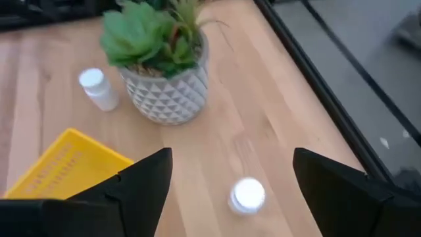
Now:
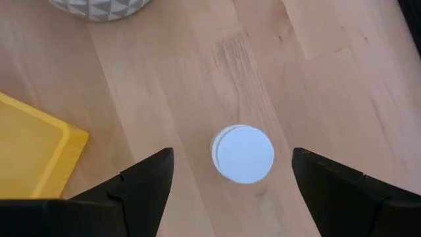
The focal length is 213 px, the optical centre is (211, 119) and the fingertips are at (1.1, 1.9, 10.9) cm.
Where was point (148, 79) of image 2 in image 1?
[192, 158]
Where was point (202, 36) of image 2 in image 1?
[223, 135]
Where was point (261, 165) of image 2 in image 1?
[257, 197]
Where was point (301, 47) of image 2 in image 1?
[279, 140]
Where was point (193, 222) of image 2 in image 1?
out of view
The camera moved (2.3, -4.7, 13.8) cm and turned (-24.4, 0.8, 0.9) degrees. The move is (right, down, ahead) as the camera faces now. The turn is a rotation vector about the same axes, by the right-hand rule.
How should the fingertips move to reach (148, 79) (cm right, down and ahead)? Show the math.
In image 1: (192, 158)
Lens distortion: small
Without the rotation = (192, 158) rotated by (24.4, -0.8, -0.9) degrees = (189, 66)
Disparity in x = 189 - 148 = 41 px
Pixels from centre = 189 - 211 = -22 px
Depth = (focal length * move right - pixels from centre * move ahead) / disparity = (213 * 2.3 - (-22) * 13.8) / 41 = (489.9 - (-303.6)) / 41 = 793.5 / 41 = 19.4 cm
Right of the camera = (x - centre x) * depth / focal length = (148 - 211) * 19.4 / 213 = -5.7 cm
Down from the camera = (y - centre y) * depth / focal length = (79 - 119) * 19.4 / 213 = -3.6 cm
Offset = (right, down, depth) - fingertips = (-5.7, -3.6, 19.4) - (1.1, 1.9, 10.9) = (-6.8, -5.5, 8.5) cm
If I closed now, would that point be between the fingertips? no
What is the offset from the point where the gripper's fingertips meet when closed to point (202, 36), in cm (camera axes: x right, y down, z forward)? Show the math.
In image 1: (223, 135)
Lens distortion: small
Without the rotation = (223, 135) rotated by (24.4, -0.8, -0.9) degrees = (220, 41)
Disparity in x = 220 - 202 = 18 px
Pixels from centre = 220 - 211 = 9 px
Depth = (focal length * move right - pixels from centre * move ahead) / disparity = (213 * 2.3 - 9 * 13.8) / 18 = (489.9 - 124.2) / 18 = 365.7 / 18 = 20.3 cm
Right of the camera = (x - centre x) * depth / focal length = (202 - 211) * 20.3 / 213 = -0.9 cm
Down from the camera = (y - centre y) * depth / focal length = (36 - 119) * 20.3 / 213 = -7.9 cm
Offset = (right, down, depth) - fingertips = (-0.9, -7.9, 20.3) - (1.1, 1.9, 10.9) = (-2.0, -9.8, 9.4) cm
If I closed now, would that point be between the fingertips? no
